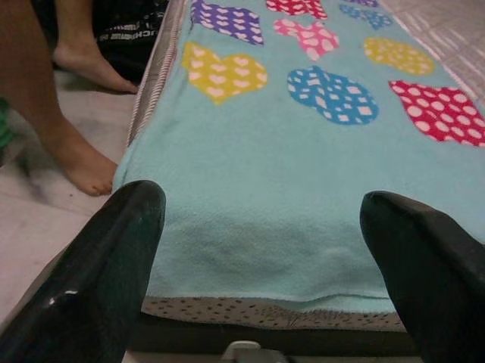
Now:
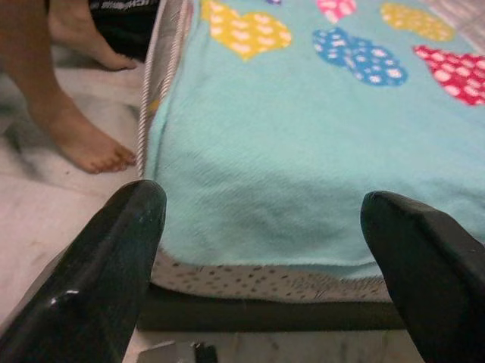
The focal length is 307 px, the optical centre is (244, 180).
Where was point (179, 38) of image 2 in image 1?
[160, 84]
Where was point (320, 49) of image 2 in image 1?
[294, 89]
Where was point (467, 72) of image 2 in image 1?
[441, 107]
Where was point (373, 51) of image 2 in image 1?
[347, 89]
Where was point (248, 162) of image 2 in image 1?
[200, 206]
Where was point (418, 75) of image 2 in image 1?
[390, 111]
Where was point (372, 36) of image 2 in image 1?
[349, 73]
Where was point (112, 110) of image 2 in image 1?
[117, 134]
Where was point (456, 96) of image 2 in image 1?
[426, 132]
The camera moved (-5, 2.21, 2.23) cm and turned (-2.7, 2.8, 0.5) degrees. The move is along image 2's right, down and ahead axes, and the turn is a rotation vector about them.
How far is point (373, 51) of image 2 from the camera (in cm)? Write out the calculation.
Same point in image 1: (347, 89)
Lens distortion: small
Without the rotation = (347, 89) rotated by (2.7, -2.8, -0.5) degrees = (331, 74)
Disparity in x = 331 - 373 = -42 px
Pixels from centre = 331 - 244 = 87 px
Depth = (focal length · move right - pixels from centre · move ahead) / disparity = (307 · (-5) - 87 · 2.23) / (-42) = (-1535 - 194.01) / (-42) = -1729.01 / (-42) = 41.2 cm
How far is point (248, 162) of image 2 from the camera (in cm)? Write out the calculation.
Same point in image 1: (200, 206)
Lens distortion: small
Without the rotation = (200, 206) rotated by (2.7, -2.8, -0.5) degrees = (185, 192)
Disparity in x = 185 - 248 = -63 px
Pixels from centre = 185 - 244 = -59 px
Depth = (focal length · move right - pixels from centre · move ahead) / disparity = (307 · (-5) - (-59) · 2.23) / (-63) = (-1535 - (-131.57)) / (-63) = -1403.43 / (-63) = 22.3 cm
